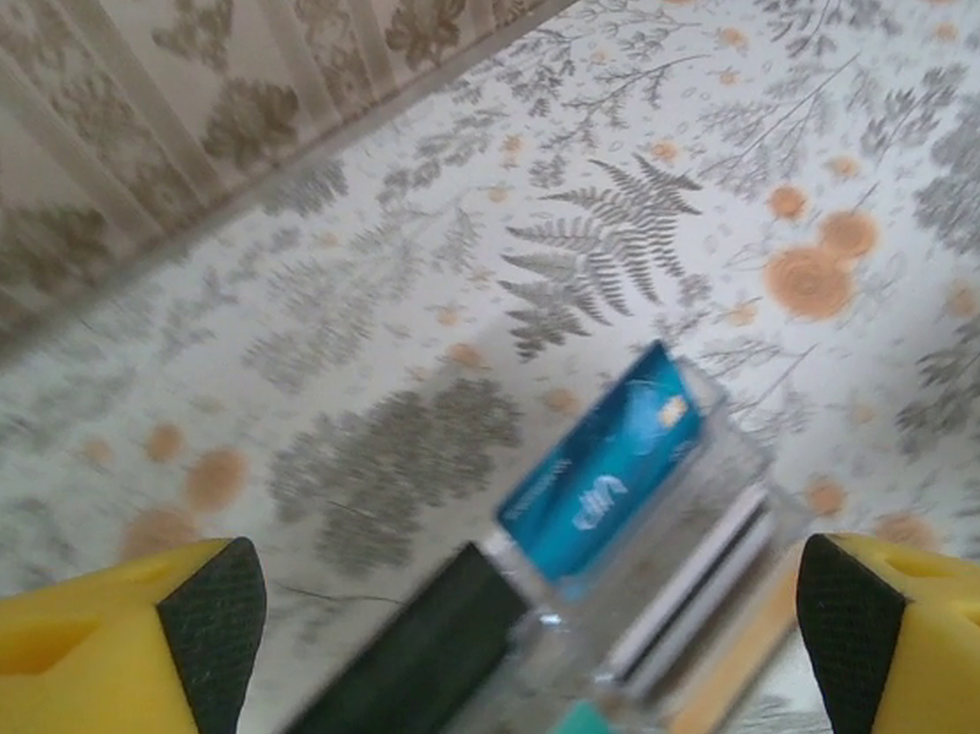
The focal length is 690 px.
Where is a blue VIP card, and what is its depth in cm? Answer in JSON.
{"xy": [576, 501], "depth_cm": 23.6}
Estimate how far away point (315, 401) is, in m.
0.368
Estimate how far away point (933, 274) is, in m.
0.373
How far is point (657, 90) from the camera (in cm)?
45.8
